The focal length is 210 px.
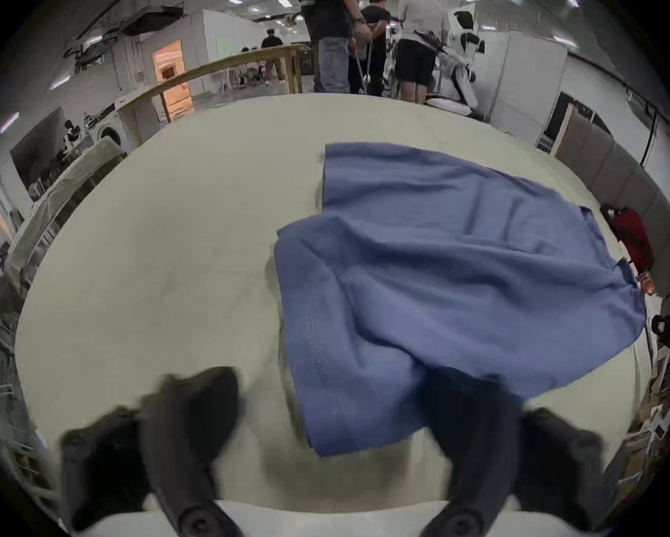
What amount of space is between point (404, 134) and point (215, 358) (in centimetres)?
45.6

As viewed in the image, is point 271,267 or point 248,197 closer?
point 271,267

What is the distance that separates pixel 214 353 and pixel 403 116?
62.8cm

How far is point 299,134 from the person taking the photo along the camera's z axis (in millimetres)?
333

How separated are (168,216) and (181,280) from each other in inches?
4.56

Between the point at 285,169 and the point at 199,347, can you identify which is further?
the point at 285,169

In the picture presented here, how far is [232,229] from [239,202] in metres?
0.04

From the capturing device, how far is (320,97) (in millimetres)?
599

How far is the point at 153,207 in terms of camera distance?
0.22 meters

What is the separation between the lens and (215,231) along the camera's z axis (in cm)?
18.6

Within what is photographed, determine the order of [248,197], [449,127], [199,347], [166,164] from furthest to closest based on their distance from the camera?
[449,127] > [166,164] > [248,197] > [199,347]

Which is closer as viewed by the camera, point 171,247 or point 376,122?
point 171,247

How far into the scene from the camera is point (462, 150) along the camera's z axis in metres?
0.33

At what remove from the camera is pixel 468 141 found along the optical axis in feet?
1.25

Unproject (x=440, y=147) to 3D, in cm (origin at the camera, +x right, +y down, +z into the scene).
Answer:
(19.7, -22.5, 32.1)

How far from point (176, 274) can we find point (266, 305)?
0.10 metres

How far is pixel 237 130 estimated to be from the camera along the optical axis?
383mm

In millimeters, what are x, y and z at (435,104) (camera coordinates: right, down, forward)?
(1052, -1718, 1608)

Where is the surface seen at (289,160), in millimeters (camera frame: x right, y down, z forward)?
(-63, -149, 264)

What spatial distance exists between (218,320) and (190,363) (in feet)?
0.13

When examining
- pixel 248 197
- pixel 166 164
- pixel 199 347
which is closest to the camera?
pixel 199 347

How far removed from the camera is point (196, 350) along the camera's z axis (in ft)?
0.40

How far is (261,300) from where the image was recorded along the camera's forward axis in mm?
145
